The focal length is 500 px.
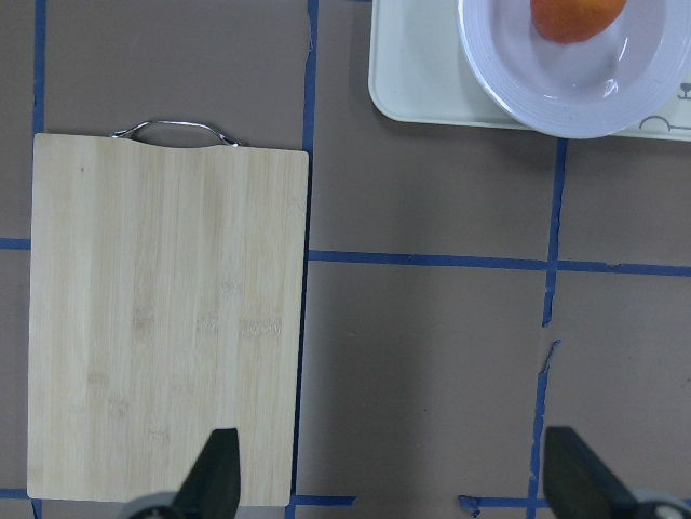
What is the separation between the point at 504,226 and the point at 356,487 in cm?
29.2

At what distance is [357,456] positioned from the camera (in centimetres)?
49.0

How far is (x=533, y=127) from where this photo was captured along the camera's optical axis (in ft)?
1.439

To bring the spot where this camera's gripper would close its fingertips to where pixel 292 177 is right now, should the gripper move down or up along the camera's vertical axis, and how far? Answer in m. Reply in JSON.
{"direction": "up", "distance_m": 0.134}

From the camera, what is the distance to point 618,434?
0.500 metres

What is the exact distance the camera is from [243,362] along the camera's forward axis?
465 mm

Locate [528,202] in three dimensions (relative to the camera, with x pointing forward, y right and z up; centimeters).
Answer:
(48.1, 17.3, 5.6)

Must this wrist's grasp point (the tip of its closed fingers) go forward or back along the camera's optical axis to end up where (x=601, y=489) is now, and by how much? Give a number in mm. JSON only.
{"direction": "back", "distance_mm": 47}

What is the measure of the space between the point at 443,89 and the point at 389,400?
30.0cm

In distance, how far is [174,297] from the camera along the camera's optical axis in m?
0.457

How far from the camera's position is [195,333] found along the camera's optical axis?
18.13 inches

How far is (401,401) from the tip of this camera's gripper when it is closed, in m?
0.339

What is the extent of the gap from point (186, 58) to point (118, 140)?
0.096m

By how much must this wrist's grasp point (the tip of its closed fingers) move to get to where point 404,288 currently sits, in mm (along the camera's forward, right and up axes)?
(320, 41, 32)

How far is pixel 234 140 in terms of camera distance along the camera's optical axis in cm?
46.2

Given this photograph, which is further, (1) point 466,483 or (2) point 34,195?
(1) point 466,483

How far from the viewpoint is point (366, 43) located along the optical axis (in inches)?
18.22

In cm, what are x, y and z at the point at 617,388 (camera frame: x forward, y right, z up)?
(49.6, 26.7, -12.6)

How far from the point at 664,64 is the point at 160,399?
0.552 metres

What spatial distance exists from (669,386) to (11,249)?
0.647 metres

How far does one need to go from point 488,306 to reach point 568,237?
0.102 metres

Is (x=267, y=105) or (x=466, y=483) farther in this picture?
(x=466, y=483)

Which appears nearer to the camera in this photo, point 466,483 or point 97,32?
point 97,32

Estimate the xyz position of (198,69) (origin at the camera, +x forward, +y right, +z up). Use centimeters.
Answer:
(45.6, -13.7, 17.4)

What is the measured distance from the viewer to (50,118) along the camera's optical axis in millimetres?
451
